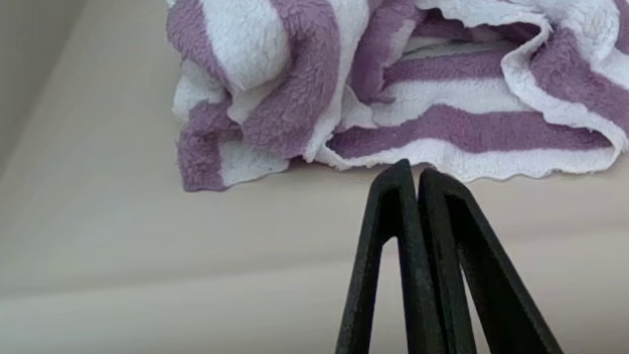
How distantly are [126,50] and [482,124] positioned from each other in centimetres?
18.7

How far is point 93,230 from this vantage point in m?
0.245

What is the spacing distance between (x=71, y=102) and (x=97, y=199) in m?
0.075

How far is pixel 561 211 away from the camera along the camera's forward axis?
0.222 m

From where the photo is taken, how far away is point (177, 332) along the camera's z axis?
0.207 m

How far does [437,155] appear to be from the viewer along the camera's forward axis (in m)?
0.240

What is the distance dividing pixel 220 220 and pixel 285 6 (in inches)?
3.10

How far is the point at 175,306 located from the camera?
0.211 metres

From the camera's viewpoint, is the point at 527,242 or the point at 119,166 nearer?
the point at 527,242

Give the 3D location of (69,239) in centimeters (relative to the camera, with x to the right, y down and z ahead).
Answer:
(-8.8, 2.3, 24.3)

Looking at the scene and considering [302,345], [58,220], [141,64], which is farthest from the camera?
[141,64]

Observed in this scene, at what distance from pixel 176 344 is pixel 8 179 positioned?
4.65 inches

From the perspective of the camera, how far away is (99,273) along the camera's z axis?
0.229 m

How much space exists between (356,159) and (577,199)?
0.082 m

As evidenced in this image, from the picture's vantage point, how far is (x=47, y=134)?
296 mm

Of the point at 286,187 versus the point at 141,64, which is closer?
the point at 286,187

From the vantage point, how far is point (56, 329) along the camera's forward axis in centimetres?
21.5

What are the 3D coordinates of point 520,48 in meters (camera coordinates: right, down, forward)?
(0.087, -0.054, 0.269)

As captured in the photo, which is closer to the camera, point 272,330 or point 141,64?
point 272,330

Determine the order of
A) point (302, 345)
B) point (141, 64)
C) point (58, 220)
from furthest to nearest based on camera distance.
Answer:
1. point (141, 64)
2. point (58, 220)
3. point (302, 345)

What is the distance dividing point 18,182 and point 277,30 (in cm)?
13.1

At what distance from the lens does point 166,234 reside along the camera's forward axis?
238 mm

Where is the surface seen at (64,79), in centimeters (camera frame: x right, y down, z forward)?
(-12.0, -4.7, 32.9)
